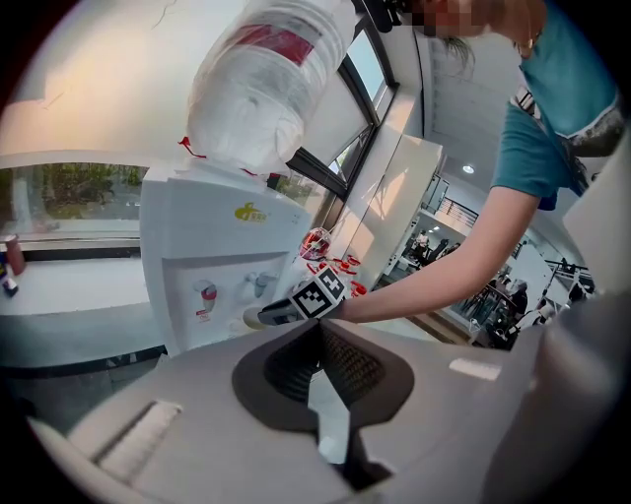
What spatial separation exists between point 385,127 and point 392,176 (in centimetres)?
56.6

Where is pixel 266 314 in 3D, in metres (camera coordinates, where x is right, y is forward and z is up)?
(-0.110, 0.304, -0.142)

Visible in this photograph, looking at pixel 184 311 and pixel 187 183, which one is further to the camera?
pixel 184 311

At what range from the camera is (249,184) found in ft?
0.74

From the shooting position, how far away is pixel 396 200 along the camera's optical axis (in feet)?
3.99

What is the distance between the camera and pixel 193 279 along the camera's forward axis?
19.6cm

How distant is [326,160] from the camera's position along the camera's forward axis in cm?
123.7

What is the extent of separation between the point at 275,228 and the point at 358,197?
1.32 metres

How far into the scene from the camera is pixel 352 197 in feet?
4.68

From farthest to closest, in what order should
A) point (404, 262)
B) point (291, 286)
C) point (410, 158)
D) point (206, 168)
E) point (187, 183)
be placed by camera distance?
point (404, 262), point (410, 158), point (291, 286), point (206, 168), point (187, 183)

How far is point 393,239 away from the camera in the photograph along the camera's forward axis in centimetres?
125.1

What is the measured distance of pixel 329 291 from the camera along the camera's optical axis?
249mm

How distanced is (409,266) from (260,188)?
3722mm

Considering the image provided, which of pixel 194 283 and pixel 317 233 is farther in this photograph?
pixel 317 233

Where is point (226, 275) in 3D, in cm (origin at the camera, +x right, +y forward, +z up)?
(-17.0, 25.2, -4.7)

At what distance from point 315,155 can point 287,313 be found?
1232 mm

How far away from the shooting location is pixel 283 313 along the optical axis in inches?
11.27

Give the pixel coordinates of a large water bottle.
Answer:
[272, 85]
